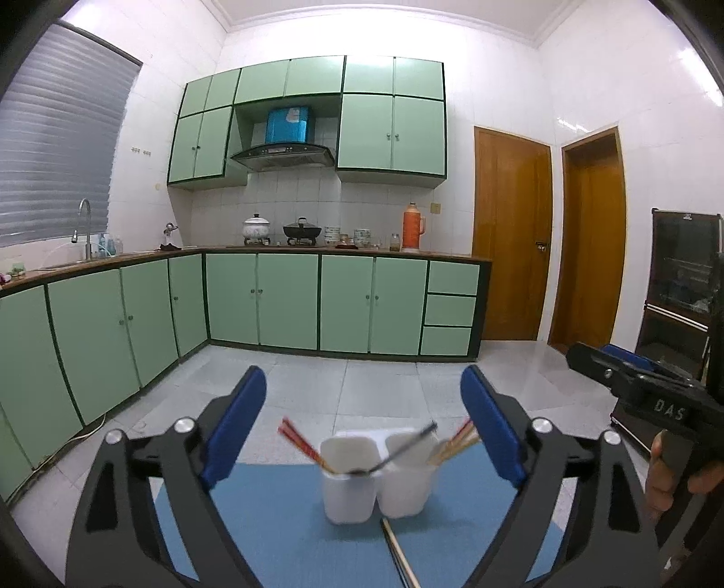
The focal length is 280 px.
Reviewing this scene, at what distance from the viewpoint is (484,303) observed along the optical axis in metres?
1.860

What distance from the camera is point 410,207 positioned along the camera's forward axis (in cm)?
187.3

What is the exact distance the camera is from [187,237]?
229.4 centimetres

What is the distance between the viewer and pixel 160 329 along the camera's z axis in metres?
1.373

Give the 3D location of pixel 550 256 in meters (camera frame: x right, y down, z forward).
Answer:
(1.879, -0.404, 2.320)

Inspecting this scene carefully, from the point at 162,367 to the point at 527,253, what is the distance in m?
3.111

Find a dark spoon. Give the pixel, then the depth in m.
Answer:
[398, 450], 0.304 m

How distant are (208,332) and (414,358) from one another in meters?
1.633

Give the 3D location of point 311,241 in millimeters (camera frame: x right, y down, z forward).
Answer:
(-397, -426, 2098)

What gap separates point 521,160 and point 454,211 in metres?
0.931

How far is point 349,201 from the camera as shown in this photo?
2.274 m

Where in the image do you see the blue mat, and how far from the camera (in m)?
(271, 520), 0.272 m

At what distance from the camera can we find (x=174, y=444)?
65mm

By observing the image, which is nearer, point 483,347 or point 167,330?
point 167,330

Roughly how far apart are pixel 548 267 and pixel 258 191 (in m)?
2.892

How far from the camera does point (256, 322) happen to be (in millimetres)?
1957

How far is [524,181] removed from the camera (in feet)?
7.153

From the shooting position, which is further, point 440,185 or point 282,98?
point 440,185

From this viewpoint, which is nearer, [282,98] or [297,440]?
[297,440]
